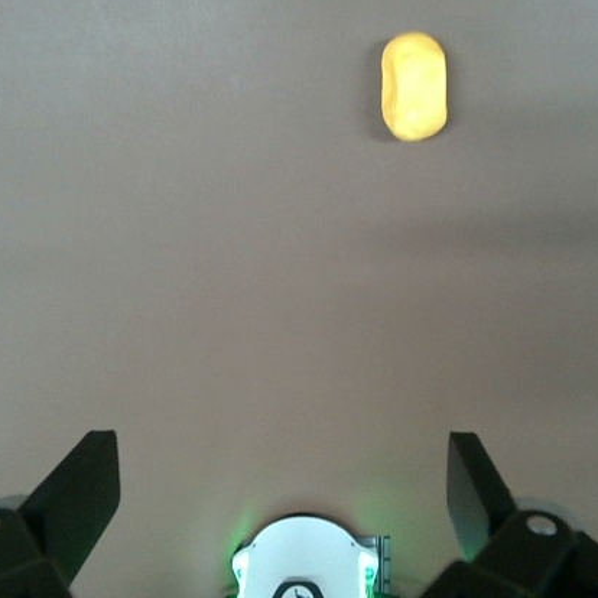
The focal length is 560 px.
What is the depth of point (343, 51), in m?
0.497
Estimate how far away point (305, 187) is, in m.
0.539
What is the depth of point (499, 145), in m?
0.518
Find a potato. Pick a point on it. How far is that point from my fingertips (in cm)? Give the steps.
Where the fingertips would meet: pixel (284, 469), depth ≈ 16.4 cm
Potato: pixel (413, 88), depth ≈ 46.5 cm
Ahead = object depth - fingertip depth = 46.5 - 16.4 = 30.1 cm
Right of the fingertips ≈ 8.9 cm
Down from the fingertips ≈ -20.2 cm
Straight-line distance = √(ahead² + right² + down²) = √(30.1² + 8.9² + (-20.2)²) = 37.3 cm
